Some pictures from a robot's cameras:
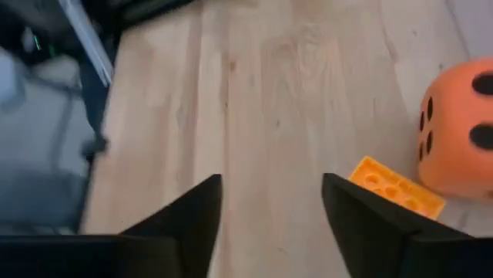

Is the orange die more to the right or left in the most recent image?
right
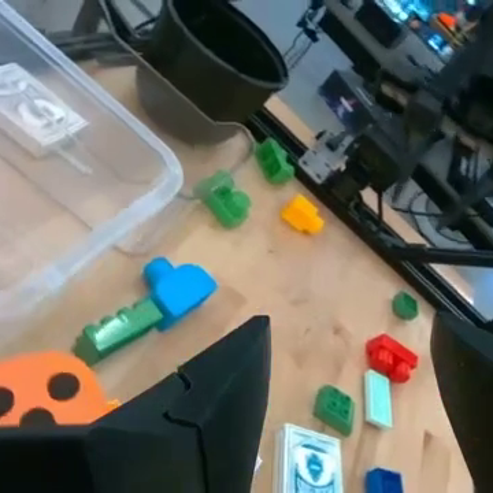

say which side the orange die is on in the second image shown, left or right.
left
